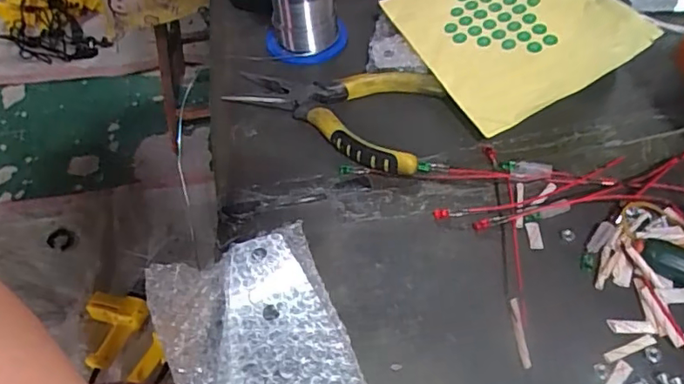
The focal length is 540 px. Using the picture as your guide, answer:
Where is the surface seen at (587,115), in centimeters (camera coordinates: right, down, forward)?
(16.8, -5.3, 37.5)

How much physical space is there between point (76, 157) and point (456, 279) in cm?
153.3

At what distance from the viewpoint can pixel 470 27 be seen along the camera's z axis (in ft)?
1.30

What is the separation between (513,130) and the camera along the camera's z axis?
1.183ft

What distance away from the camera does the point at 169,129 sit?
1.60m

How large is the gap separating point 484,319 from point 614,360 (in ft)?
0.20

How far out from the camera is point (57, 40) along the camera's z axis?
2009mm

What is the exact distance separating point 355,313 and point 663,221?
180 mm

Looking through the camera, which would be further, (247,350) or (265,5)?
(265,5)

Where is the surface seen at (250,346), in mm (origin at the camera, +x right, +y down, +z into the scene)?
(-44, 74, 258)

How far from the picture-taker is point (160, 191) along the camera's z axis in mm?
1357

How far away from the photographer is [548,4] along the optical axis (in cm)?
39.7

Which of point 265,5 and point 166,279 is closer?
point 166,279

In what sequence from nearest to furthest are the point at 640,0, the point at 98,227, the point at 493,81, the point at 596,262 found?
the point at 596,262
the point at 493,81
the point at 640,0
the point at 98,227

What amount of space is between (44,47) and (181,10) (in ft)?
3.63

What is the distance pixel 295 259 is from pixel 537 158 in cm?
17.2

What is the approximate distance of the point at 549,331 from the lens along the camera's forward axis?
0.28m

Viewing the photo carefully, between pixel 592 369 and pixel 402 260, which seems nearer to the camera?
pixel 592 369

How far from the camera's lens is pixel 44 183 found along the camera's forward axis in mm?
1545

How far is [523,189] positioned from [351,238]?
108mm

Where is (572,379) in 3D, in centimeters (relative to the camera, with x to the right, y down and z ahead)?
(10.9, 8.9, 26.2)

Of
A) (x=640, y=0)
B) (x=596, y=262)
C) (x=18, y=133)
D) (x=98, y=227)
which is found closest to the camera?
(x=596, y=262)

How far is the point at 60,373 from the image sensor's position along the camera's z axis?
0.745 feet
